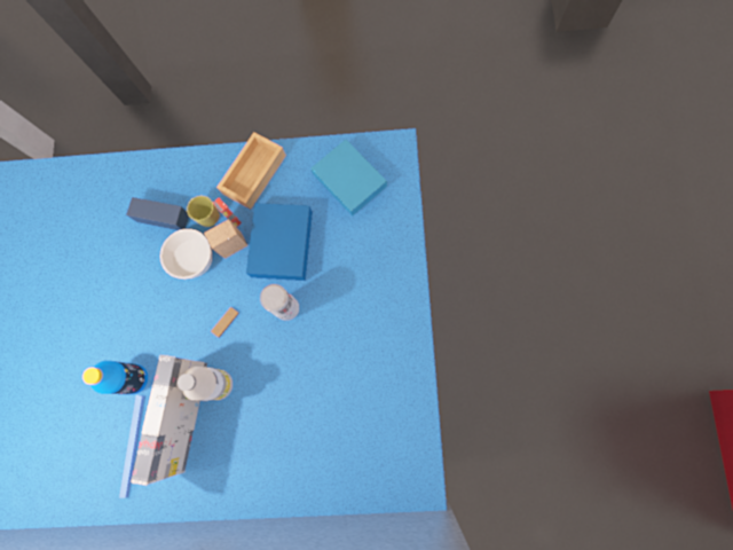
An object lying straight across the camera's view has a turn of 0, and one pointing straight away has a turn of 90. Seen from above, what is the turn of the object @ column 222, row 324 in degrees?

52 degrees

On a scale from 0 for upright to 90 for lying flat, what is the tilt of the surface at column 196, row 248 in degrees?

89 degrees

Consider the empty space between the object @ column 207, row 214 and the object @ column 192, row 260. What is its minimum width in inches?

0.8 inches

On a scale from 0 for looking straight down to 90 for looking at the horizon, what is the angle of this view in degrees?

14 degrees

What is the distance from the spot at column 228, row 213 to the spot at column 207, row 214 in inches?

4.3 inches

